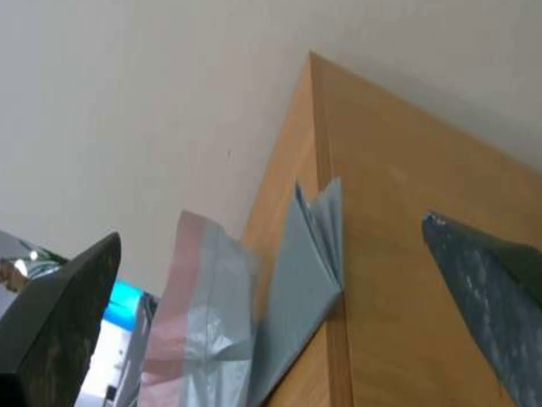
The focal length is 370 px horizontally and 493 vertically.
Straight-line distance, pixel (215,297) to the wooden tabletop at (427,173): 22 centimeters.
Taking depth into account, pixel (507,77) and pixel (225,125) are 36 centimeters apart.
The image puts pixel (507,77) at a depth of 49 centimeters.
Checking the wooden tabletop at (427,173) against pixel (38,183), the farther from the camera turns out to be pixel (38,183).
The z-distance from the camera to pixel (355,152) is 33 centimeters.
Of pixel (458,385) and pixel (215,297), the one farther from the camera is pixel (215,297).
